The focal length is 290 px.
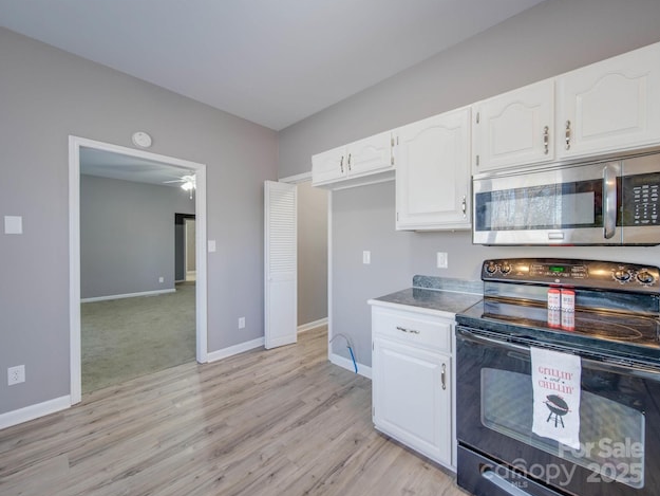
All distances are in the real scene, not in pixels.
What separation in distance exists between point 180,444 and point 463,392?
5.95 feet

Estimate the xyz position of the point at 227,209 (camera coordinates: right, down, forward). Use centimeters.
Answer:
(-119, -44, 337)

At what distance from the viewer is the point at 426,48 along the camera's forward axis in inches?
89.6

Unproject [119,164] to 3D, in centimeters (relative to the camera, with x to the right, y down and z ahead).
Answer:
(-392, -156, 541)

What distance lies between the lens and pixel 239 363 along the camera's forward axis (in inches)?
126

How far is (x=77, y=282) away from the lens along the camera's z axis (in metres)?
2.40

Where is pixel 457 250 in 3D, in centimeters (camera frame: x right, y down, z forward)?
(96, 1, 219)

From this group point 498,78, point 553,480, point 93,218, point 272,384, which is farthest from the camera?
point 93,218

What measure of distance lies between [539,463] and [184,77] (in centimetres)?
367

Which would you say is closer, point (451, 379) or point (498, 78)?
point (451, 379)

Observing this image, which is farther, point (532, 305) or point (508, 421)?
point (532, 305)

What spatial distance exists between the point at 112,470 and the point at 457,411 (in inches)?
79.3

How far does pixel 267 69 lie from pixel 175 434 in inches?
116

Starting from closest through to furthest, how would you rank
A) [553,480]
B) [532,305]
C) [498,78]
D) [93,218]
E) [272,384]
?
[553,480] → [532,305] → [498,78] → [272,384] → [93,218]

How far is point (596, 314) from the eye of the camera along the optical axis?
152 centimetres

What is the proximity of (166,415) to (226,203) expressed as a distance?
2119 millimetres

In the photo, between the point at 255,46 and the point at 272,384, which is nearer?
the point at 255,46

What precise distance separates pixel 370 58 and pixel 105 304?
6.79m

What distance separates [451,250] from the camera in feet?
7.30

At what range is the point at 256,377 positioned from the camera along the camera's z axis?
2865 millimetres

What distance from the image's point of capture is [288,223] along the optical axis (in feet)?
12.3

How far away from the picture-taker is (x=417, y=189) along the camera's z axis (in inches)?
79.8

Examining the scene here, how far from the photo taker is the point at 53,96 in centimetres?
224
